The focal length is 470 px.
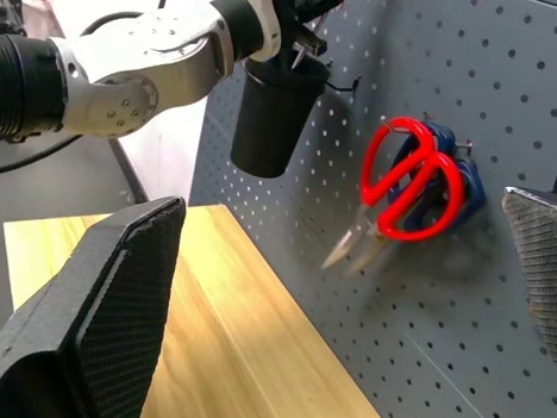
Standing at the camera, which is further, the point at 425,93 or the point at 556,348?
the point at 425,93

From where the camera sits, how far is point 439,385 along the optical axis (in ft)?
1.363

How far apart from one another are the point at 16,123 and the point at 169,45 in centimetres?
10.4

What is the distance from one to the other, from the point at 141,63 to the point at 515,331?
320 mm

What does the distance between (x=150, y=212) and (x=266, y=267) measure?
21.57 inches

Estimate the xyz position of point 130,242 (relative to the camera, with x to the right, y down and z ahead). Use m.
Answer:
(-0.024, 0.005, 0.077)

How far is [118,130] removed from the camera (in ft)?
1.043

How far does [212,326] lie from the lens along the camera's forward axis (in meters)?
0.530

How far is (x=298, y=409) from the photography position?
0.461 meters

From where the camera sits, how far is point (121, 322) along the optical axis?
0.073 m

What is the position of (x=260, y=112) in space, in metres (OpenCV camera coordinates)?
(-0.016, -0.089, 0.428)

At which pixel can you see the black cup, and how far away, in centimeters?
(274, 114), 42.4 centimeters

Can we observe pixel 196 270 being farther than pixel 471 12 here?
Yes

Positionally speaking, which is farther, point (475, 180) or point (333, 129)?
point (333, 129)

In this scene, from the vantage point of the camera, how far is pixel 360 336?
510mm

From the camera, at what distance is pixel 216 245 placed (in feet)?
2.143

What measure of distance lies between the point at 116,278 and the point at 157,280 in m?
0.016

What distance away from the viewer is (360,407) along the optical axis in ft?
1.544
